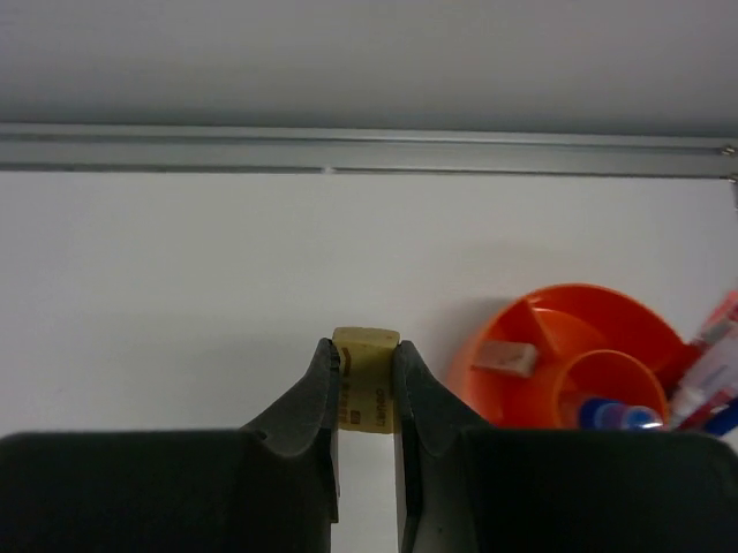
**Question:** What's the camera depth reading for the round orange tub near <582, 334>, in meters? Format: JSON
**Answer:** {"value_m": 0.307}

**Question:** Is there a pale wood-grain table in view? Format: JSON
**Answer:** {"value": false}

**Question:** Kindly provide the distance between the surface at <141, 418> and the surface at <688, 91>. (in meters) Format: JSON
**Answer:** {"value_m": 0.524}

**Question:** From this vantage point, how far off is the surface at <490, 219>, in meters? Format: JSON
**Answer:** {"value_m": 0.388}

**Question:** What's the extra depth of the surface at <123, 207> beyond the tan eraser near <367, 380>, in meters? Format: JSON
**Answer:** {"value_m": 0.240}

